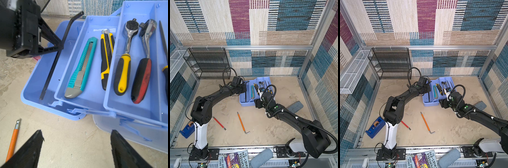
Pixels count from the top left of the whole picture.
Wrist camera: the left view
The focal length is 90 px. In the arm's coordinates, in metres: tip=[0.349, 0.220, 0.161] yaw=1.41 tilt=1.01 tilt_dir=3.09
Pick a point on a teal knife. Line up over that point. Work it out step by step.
Teal knife: pixel (81, 68)
Where the gripper would land: (86, 139)
Error right in the picture ≈ 0.004 m
Error up in the picture ≈ 0.122 m
Picture right, in the arm's axes = (cos(yaw), sin(yaw)) = (cos(1.41), sin(1.41)) = (0.160, 0.987)
Picture up, in the arm's axes = (-sin(yaw), cos(yaw)) = (-0.987, 0.160)
Move = error right × picture right + error up × picture up = 0.004 × (0.160, 0.987) + 0.122 × (-0.987, 0.160) = (-0.120, 0.023) m
New position = tip + move = (0.349, 0.220) + (-0.120, 0.023) = (0.229, 0.243) m
Length of the move = √((-0.120)² + 0.023²) = 0.122 m
Lined up before moving (within 0.02 m)? 0.122 ≥ 0.02, so no
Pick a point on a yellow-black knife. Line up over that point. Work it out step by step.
Yellow-black knife: pixel (106, 58)
Where the gripper would land: (86, 139)
Error right in the picture ≈ 0.057 m
Error up in the picture ≈ 0.136 m
Picture right, in the arm's axes = (cos(yaw), sin(yaw)) = (cos(1.41), sin(1.41)) = (0.160, 0.987)
Picture up, in the arm's axes = (-sin(yaw), cos(yaw)) = (-0.987, 0.160)
Move = error right × picture right + error up × picture up = 0.057 × (0.160, 0.987) + 0.136 × (-0.987, 0.160) = (-0.125, 0.078) m
New position = tip + move = (0.349, 0.220) + (-0.125, 0.078) = (0.224, 0.298) m
Length of the move = √((-0.125)² + 0.078²) = 0.147 m
Lined up before moving (within 0.02 m)? 0.147 ≥ 0.02, so no
